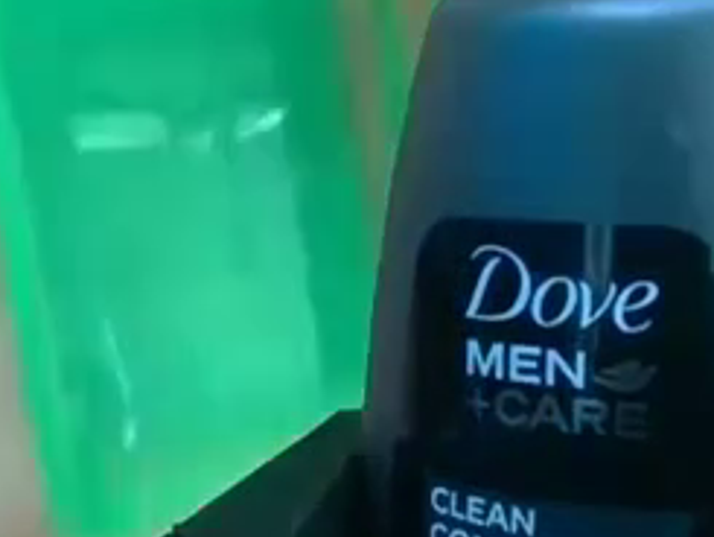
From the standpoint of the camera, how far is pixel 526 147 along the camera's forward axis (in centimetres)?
7.7

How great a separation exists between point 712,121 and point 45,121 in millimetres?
191

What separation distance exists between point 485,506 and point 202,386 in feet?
0.58

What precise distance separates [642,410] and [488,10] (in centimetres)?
3.6

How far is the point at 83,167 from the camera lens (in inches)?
9.32

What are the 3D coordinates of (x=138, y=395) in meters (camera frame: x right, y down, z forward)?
(-0.052, 0.031, 0.238)

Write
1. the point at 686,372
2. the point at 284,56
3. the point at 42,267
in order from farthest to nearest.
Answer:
the point at 284,56 → the point at 42,267 → the point at 686,372

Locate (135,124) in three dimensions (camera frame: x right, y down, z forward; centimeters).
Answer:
(-5.4, -3.6, 24.3)

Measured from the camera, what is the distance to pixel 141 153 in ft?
0.80

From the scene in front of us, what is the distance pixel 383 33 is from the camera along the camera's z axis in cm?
25.3

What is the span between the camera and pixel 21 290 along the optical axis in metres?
0.18

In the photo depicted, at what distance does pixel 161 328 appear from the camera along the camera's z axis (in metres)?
0.24

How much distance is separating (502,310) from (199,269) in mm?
179

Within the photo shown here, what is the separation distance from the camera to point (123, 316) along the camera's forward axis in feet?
0.78

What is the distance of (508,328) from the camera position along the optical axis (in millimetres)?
77

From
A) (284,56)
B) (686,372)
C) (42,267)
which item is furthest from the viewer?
(284,56)

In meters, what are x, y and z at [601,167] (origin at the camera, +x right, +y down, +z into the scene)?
(0.020, -0.008, 0.074)

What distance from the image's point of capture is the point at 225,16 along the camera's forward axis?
25.5 centimetres

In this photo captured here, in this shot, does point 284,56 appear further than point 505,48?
Yes

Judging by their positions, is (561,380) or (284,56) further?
(284,56)

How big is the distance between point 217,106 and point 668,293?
0.641ft

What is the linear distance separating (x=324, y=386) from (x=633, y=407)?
191 millimetres

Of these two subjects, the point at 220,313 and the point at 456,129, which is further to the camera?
the point at 220,313
